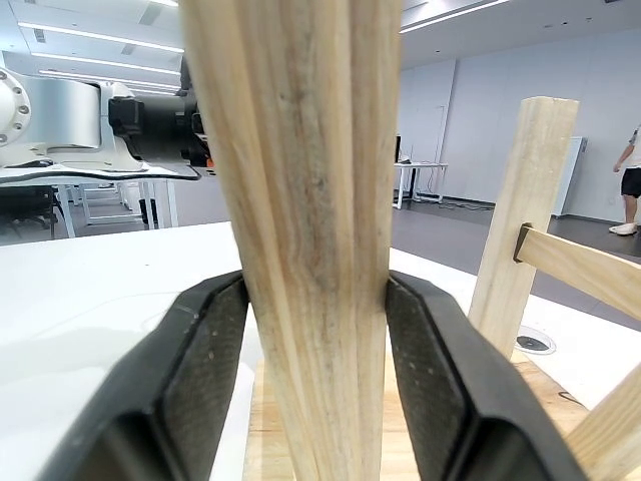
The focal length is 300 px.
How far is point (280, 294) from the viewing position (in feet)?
0.284

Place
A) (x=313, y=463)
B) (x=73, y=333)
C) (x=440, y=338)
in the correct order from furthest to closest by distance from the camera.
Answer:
(x=73, y=333) → (x=313, y=463) → (x=440, y=338)

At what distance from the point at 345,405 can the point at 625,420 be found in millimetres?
133

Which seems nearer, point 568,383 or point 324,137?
point 324,137

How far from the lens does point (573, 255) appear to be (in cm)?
16.9

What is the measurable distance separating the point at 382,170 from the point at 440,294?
3.4cm

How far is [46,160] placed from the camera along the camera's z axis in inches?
9.17

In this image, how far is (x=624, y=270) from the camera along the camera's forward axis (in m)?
0.138

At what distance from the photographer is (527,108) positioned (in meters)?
0.190

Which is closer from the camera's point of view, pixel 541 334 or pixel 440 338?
pixel 440 338

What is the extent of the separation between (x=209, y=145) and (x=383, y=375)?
3.60 inches

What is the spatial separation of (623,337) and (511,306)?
205 mm

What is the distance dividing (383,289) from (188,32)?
7.8 centimetres

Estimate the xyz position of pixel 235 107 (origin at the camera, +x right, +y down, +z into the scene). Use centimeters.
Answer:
(-1.9, -3.4, 6.8)

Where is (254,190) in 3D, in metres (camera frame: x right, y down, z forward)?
(-0.016, -0.016, 0.075)

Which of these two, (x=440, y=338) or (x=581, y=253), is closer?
(x=440, y=338)

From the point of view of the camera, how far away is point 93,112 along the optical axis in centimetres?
22.1

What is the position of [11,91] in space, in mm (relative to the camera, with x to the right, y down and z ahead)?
(-202, -109, 194)

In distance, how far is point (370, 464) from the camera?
0.121 metres

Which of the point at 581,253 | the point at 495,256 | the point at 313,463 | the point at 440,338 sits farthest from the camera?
the point at 495,256

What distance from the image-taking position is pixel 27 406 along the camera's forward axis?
8.68 inches

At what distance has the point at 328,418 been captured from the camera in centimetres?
10.7

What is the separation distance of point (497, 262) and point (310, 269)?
19.6 cm
